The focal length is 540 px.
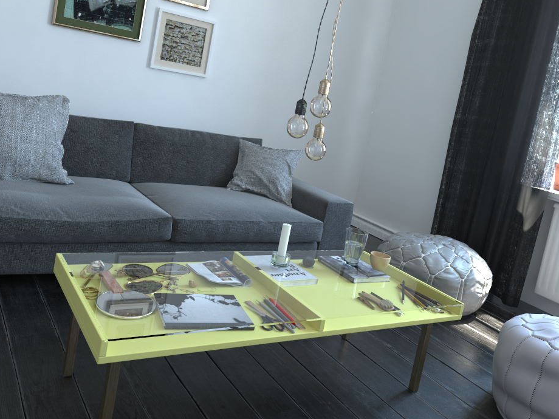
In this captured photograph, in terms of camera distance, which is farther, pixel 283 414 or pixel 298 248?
pixel 298 248

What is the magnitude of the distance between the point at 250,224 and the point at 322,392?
1060mm

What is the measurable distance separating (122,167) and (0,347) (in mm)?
1449

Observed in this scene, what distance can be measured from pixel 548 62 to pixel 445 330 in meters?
1.78

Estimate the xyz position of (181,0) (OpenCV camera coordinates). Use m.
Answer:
(-0.67, -1.43, 3.52)

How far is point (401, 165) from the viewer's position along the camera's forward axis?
14.6ft

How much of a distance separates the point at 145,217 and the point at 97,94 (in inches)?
49.5

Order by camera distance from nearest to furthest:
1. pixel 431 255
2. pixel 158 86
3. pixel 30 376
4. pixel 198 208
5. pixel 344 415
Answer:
pixel 30 376, pixel 344 415, pixel 198 208, pixel 431 255, pixel 158 86

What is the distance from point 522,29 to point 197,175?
232cm

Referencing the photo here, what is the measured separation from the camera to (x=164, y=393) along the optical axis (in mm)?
1907

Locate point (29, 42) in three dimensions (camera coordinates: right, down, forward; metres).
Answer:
(-1.51, -1.00, 3.12)

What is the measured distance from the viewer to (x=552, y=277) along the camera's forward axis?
3.43 metres

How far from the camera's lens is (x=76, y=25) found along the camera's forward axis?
3215mm

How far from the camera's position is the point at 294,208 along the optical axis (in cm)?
348

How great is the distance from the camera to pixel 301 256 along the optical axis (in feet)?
39.8

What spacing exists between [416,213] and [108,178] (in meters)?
2.40

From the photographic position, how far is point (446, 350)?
8.84ft

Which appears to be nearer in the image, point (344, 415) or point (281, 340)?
point (281, 340)

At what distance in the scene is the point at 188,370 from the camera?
207cm

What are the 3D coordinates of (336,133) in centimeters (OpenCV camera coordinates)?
(50, -66, 458)

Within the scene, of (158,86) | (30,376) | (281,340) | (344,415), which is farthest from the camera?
(158,86)

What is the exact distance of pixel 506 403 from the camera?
2.14 meters

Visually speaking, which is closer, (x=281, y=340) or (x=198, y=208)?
(x=281, y=340)
